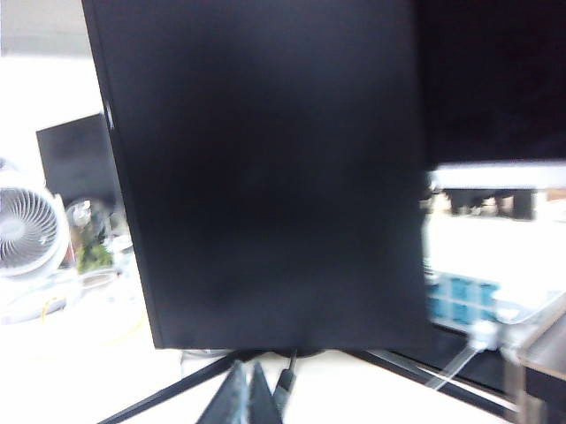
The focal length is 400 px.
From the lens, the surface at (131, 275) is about 103.0 cm away.
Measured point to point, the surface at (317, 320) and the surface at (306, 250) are 9.0 cm apart.
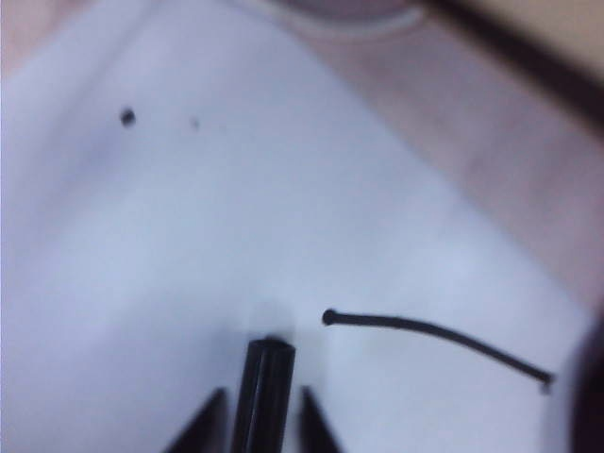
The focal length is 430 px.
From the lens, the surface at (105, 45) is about 15.1 cm away.
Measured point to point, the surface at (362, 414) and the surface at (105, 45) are 15.5 cm apart.
